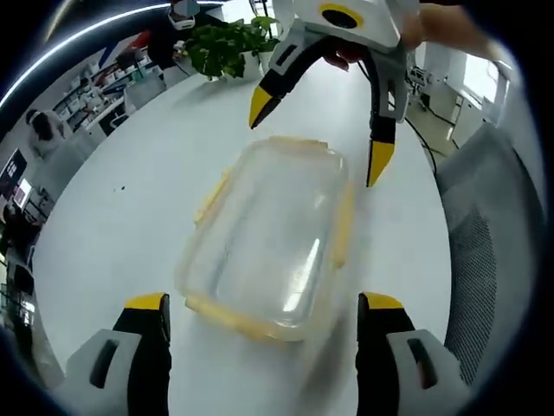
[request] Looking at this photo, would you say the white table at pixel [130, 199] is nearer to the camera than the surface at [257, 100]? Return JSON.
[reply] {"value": false}
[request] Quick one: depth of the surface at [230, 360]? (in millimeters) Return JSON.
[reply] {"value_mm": 129}
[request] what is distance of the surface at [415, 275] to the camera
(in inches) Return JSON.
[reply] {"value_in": 6.0}
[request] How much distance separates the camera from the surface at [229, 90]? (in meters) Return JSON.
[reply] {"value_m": 0.518}
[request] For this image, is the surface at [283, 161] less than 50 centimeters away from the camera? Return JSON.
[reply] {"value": true}
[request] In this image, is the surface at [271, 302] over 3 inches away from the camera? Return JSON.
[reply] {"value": true}
